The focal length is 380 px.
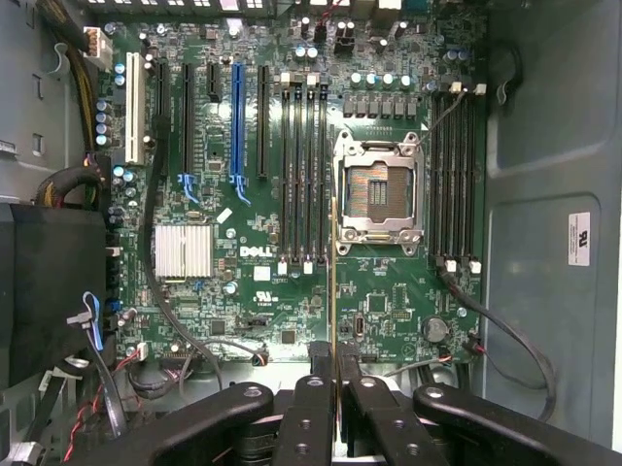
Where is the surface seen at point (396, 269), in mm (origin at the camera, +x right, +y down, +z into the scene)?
(73, 27, 324)

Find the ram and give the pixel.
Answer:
(334,282)

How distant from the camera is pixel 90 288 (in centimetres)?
27.0

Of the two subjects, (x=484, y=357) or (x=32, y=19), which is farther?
(x=484, y=357)

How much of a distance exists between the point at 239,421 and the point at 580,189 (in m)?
0.23

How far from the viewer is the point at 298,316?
0.32 metres

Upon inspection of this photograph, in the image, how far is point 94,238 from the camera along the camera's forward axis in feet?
0.91

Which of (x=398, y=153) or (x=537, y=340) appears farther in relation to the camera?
(x=398, y=153)

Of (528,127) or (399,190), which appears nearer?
(528,127)

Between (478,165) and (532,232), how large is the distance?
84 mm

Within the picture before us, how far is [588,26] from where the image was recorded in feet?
0.71

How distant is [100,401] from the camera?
0.949 feet

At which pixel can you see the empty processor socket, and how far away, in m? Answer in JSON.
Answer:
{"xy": [375, 192], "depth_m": 0.319}

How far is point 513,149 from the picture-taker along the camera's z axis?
0.958 ft

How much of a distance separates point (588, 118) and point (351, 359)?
0.644 feet

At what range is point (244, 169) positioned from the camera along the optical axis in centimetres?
31.7

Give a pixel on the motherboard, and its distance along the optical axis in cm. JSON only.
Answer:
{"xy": [389, 300], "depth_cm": 32.5}

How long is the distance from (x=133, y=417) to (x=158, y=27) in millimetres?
307

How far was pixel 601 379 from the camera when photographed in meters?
0.20

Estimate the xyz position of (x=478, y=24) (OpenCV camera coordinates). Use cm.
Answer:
(14.3, -18.1, 32.1)
